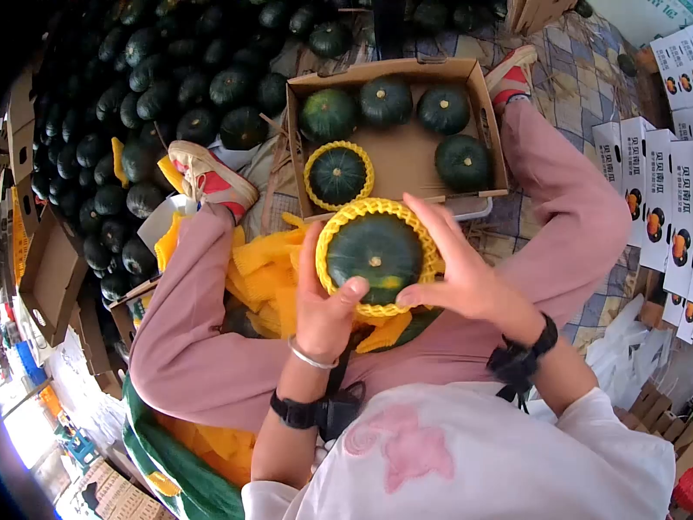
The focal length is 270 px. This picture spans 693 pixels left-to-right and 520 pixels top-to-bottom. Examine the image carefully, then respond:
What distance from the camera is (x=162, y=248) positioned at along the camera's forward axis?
0.46m

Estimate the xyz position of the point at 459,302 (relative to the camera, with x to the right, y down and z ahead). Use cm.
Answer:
(11.0, 4.3, 24.4)

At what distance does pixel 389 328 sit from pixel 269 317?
27.7 centimetres

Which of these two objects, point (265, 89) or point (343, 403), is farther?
point (265, 89)

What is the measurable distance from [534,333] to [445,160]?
300mm

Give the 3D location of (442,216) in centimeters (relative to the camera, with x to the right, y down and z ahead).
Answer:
(9.8, -4.5, 25.8)

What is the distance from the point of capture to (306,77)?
378 mm

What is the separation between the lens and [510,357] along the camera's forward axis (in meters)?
0.22

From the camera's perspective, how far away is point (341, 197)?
42.4 centimetres

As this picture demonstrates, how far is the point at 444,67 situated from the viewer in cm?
35.0

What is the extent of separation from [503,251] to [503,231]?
4.6cm

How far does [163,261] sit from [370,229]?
0.46 m

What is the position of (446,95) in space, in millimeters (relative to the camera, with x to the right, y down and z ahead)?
(163, -283, 368)

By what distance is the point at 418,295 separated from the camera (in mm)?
255

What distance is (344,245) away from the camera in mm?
269

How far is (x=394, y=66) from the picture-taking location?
1.173ft

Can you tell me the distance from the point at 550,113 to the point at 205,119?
0.84 meters

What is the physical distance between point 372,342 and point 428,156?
0.34 meters

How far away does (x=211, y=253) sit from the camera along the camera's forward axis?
1.458 feet
